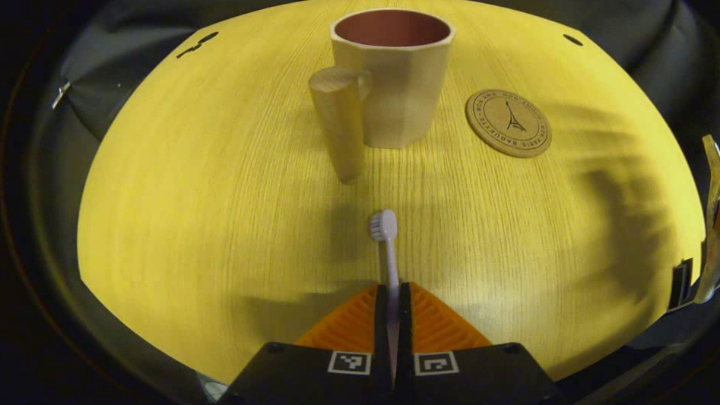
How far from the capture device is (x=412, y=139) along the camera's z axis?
0.585ft

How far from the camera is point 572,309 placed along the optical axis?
120mm

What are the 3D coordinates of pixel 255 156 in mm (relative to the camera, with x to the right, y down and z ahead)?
(-91, -42, 194)

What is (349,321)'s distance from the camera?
10.3cm

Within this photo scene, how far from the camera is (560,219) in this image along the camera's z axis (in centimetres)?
14.8

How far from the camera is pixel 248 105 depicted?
221 mm

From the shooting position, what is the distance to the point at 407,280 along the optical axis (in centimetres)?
14.9

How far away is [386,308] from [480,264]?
0.076 m

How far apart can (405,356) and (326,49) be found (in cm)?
33.8

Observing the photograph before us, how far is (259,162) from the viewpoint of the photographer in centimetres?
19.2

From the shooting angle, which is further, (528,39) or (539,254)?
(528,39)

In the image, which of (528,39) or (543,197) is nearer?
(543,197)

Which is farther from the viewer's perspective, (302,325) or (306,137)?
(306,137)

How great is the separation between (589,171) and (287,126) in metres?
0.299

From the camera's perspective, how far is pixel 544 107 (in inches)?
7.49

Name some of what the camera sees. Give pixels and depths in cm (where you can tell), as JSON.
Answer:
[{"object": "round cork coaster", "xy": [508, 122], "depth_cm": 18.2}, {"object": "white toothbrush", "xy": [388, 226], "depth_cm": 15.6}, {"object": "wooden desktop", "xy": [214, 208], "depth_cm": 18.1}, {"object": "tube", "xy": [715, 254]}, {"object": "beige cup", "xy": [392, 75], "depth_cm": 11.5}]

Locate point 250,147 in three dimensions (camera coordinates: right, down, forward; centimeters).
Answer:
(-10.0, -5.3, 19.9)

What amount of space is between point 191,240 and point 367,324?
0.549 feet
